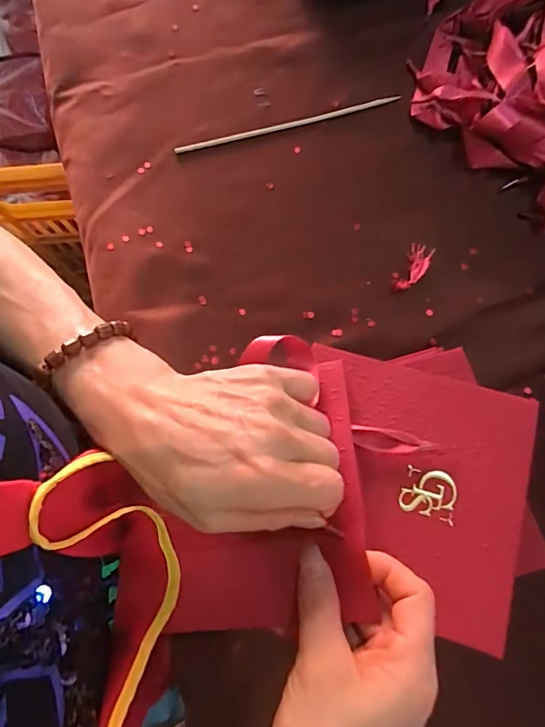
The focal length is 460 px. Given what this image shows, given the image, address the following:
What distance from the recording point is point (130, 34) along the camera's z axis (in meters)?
0.419

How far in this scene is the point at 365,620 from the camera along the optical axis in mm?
225

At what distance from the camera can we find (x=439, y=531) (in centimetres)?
25.7

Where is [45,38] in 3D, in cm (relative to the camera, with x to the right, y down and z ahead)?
(-20.6, -29.5, 41.6)

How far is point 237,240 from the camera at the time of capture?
384 millimetres

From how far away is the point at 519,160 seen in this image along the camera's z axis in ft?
1.228

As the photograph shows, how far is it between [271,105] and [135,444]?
334mm

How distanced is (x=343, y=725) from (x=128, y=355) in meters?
0.188

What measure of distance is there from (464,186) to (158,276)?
271mm

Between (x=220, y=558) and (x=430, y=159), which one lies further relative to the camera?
(x=430, y=159)

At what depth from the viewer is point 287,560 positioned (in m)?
0.248

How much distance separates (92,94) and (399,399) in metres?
0.376

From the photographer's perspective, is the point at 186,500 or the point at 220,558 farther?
the point at 220,558

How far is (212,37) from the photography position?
0.419m

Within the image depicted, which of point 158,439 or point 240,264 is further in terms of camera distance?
point 240,264

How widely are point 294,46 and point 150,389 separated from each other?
1.198 feet

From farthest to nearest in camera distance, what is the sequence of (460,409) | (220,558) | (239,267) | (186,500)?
(239,267)
(460,409)
(220,558)
(186,500)

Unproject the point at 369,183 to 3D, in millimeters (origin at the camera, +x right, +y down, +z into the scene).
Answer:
(83, -154, 392)

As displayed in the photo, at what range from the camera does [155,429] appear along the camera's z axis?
21.0 centimetres

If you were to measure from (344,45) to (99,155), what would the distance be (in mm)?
240

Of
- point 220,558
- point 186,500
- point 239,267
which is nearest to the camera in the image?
point 186,500

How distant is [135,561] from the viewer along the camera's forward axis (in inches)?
9.68

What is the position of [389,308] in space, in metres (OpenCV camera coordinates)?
(0.093, -0.044, 0.367)
